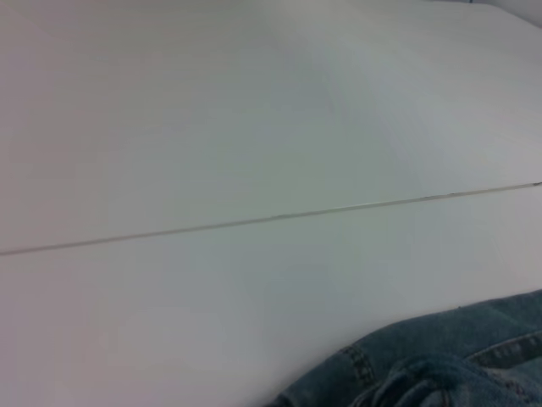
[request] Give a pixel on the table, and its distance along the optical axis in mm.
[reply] (212, 111), 518 mm
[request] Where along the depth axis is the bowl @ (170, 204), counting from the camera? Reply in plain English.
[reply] I can't see the bowl here.
